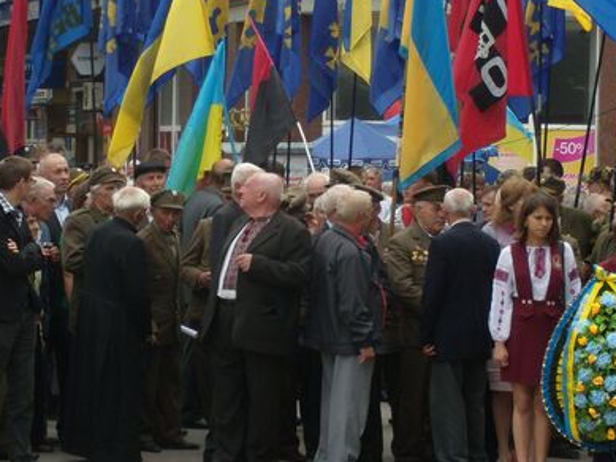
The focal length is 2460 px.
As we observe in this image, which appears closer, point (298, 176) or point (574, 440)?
point (574, 440)

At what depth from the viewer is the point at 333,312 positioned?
50.0 ft

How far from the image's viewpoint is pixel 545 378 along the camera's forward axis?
14.5m

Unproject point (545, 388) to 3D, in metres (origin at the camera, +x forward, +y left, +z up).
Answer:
(14.49, -1.39, -0.92)

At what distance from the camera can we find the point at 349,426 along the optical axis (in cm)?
1525

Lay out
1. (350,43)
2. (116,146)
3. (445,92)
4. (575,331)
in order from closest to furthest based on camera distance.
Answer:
(575,331), (445,92), (116,146), (350,43)

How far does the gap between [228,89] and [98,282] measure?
9224 millimetres

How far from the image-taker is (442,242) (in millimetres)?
15065

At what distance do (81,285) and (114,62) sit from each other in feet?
39.2

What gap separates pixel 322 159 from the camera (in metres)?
32.7

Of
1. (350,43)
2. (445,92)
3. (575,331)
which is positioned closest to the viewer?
(575,331)

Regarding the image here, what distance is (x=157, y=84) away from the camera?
21816mm

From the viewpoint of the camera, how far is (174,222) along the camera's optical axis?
16.6 metres

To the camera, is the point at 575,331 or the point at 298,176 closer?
the point at 575,331

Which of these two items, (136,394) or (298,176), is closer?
(136,394)

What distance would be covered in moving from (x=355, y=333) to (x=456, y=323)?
62 cm

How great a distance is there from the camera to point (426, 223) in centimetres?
1567

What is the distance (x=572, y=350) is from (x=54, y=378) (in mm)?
4473

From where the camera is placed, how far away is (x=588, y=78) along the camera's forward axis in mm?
37980

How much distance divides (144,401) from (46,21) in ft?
28.8

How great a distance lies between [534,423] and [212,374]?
2110 millimetres

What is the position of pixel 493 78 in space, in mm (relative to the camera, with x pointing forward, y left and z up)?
(17934, -1346, 1111)

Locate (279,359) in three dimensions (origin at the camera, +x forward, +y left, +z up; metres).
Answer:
(15.34, 0.18, -0.80)
